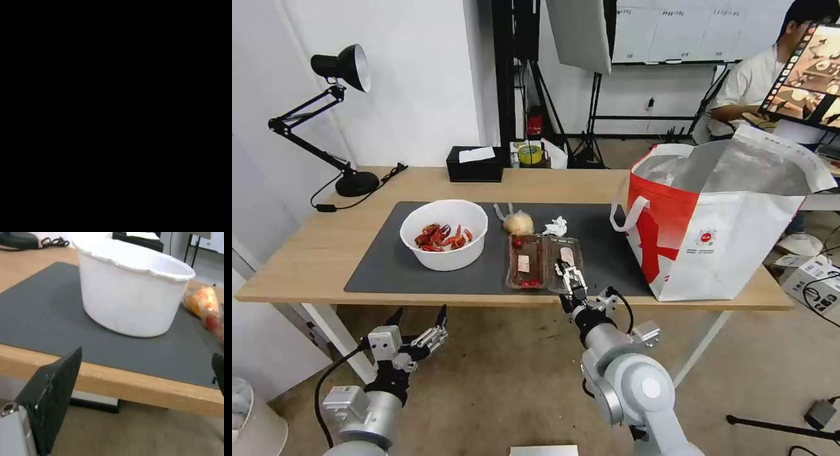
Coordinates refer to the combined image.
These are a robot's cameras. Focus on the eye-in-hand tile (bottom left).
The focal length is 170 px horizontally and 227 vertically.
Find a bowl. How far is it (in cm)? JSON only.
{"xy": [133, 291], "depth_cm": 26.0}
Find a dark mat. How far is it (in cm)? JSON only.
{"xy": [36, 319], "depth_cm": 28.6}
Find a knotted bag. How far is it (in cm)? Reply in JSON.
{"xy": [203, 300], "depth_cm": 42.8}
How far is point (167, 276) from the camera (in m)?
0.25
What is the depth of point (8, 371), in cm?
22.5
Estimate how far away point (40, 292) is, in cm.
36.1
